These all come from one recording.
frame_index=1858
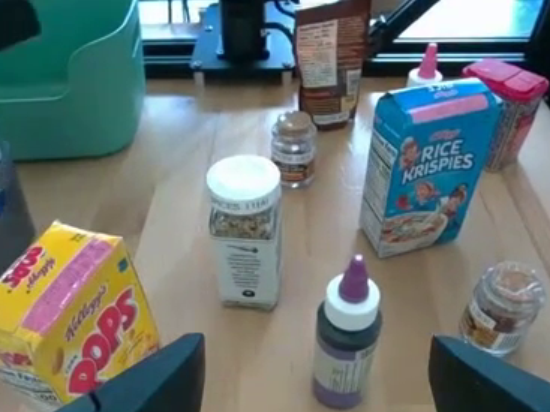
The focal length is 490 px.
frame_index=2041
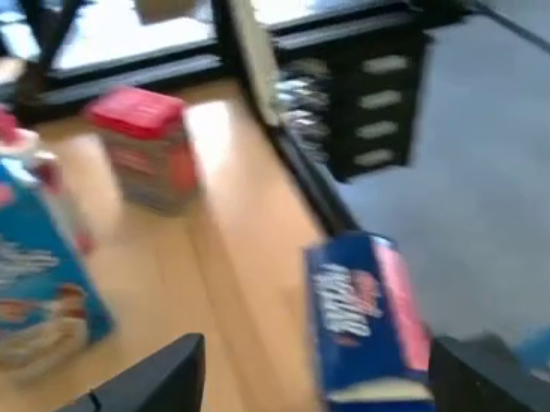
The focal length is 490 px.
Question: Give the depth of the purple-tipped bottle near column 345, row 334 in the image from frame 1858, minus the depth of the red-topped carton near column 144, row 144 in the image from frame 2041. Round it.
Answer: -4 in.

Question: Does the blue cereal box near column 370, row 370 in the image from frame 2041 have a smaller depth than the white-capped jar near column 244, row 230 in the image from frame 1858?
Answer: Yes.

